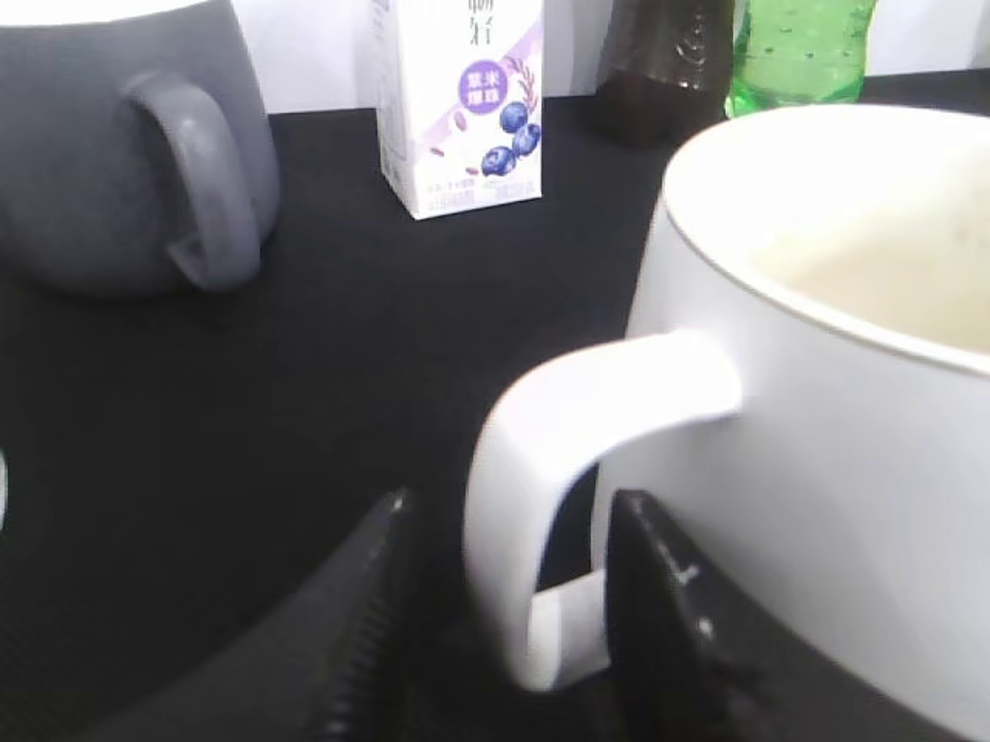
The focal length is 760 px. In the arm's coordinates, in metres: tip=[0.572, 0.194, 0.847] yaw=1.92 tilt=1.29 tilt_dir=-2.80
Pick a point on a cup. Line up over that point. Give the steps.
Cup: at (868, 464)
Where the gripper would land: (504, 668)
Offset right in the picture ~ 0.035 m
Offset up in the picture ~ -0.018 m (measured parallel to the ground, though from here the point appears above the landing spot)
Picture right, in the arm's axes = (cos(yaw), sin(yaw)) = (cos(1.92), sin(1.92)) = (-0.342, 0.940)
Picture up, in the arm's axes = (-sin(yaw), cos(yaw)) = (-0.940, -0.342)
Move = offset right * picture right + offset up * picture up = 0.035 * (-0.342, 0.940) + (-0.018) * (-0.940, -0.342) = (0.005, 0.039) m
Goal = tip + move = (0.572, 0.194) + (0.005, 0.039) = (0.577, 0.233) m
Distance to move = sqrt(0.005**2 + 0.039**2) = 0.039 m
Lined up before the move (within 0.02 m)? 0.039 >= 0.02, so no
